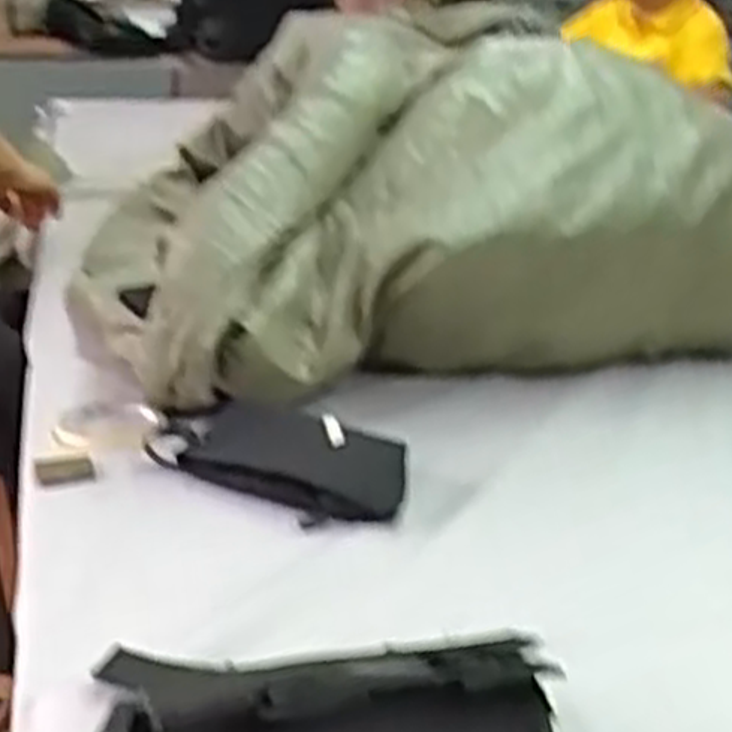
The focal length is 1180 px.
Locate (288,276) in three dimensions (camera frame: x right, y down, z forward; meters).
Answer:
(-0.069, -0.080, 1.051)

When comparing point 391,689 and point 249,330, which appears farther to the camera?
point 249,330

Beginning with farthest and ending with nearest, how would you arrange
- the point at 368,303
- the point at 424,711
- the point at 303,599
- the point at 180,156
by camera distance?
the point at 180,156, the point at 368,303, the point at 303,599, the point at 424,711

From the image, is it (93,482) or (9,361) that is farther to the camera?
(9,361)

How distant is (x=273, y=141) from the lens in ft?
3.790

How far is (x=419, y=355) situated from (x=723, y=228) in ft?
1.125

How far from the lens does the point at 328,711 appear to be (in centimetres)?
54.1

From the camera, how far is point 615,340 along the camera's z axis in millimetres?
1225

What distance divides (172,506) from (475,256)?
357mm

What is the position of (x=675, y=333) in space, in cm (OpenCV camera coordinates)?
(32.7, -3.5, 123.6)

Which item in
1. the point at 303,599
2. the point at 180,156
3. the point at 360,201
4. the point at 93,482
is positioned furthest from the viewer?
the point at 180,156

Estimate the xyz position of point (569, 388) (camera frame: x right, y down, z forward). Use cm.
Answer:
(19.8, 2.2, 113.9)

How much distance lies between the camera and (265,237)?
1.058 m

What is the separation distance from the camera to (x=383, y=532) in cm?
86.6

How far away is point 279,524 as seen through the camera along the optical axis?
0.891 meters

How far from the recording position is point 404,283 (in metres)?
1.076

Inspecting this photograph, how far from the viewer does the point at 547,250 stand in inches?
43.03

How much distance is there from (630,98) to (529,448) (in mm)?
413

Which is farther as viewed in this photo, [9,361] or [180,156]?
[180,156]

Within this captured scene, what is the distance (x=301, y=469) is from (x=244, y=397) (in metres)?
0.134

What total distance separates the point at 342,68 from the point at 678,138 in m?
0.406

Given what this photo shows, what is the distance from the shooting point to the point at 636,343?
1237mm

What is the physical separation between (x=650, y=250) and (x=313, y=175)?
0.358 m
